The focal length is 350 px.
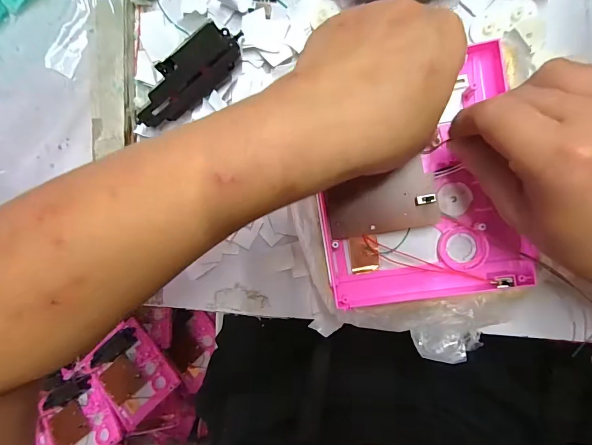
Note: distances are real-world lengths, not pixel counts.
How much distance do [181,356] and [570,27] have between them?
79.4 centimetres

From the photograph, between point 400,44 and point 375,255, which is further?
point 375,255

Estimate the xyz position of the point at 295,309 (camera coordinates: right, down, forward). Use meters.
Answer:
(0.000, 0.074, 0.301)

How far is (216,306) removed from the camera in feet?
1.025

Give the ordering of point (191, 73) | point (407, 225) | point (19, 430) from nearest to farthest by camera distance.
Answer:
point (19, 430) → point (407, 225) → point (191, 73)

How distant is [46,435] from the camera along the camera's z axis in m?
0.726

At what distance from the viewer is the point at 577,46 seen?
25.3cm

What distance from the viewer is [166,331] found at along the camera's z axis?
2.271 ft

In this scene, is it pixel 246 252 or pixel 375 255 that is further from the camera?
pixel 246 252

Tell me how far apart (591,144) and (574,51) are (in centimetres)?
17.2

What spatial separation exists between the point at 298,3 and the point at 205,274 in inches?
9.30

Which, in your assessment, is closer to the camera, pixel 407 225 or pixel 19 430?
pixel 19 430

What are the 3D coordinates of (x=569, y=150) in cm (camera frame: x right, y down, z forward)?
(11.0, -2.9, 14.1)

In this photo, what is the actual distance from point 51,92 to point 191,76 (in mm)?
131

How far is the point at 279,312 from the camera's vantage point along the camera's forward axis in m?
0.304

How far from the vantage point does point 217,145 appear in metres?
0.135

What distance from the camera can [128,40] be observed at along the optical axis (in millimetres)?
293

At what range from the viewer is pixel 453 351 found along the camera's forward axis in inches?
9.78

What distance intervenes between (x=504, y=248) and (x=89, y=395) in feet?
2.623

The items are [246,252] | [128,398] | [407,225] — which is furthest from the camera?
[128,398]

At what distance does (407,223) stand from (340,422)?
0.172 m

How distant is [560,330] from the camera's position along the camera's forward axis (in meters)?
0.273

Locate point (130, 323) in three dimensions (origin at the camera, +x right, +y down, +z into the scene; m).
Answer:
(-0.329, 0.202, 0.695)
